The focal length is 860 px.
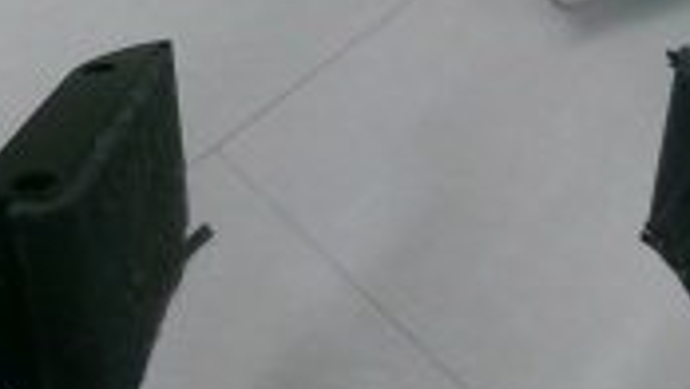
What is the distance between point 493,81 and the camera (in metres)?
0.175

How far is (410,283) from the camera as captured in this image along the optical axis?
153 mm

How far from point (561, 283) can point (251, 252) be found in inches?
2.20

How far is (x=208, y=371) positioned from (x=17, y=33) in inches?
3.33

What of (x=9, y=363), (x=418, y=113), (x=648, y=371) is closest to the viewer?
(x=9, y=363)

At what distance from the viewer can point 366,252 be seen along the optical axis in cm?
15.6

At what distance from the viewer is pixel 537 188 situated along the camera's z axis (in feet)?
0.535

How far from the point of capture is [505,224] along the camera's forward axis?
0.523 ft

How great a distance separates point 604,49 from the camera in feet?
0.589

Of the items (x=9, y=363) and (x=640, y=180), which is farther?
(x=640, y=180)

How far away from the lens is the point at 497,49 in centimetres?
17.9

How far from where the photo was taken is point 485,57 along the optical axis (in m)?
0.178

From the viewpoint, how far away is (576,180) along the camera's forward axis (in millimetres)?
164

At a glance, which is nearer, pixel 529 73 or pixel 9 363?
pixel 9 363

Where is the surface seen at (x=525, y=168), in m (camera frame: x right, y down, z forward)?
(0.035, -0.005, 0.165)

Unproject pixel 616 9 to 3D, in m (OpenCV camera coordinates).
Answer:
(0.059, -0.040, 0.185)

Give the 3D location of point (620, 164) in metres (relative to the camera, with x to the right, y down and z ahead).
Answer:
(0.054, -0.006, 0.166)

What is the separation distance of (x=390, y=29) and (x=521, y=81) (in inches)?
1.16

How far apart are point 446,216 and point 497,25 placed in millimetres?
48

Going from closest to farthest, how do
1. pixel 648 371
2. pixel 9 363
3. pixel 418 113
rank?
pixel 9 363, pixel 648 371, pixel 418 113

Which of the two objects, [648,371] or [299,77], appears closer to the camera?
[648,371]

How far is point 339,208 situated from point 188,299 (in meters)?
0.032

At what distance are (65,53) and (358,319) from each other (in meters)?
0.083
